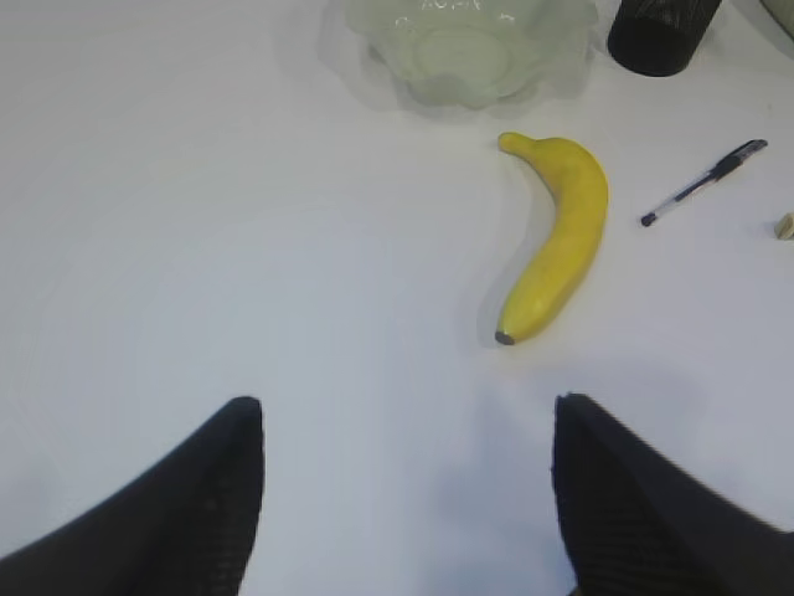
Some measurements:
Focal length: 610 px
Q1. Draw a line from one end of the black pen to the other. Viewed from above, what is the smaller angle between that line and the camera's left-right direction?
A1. 37 degrees

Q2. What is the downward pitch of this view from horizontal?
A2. 60 degrees

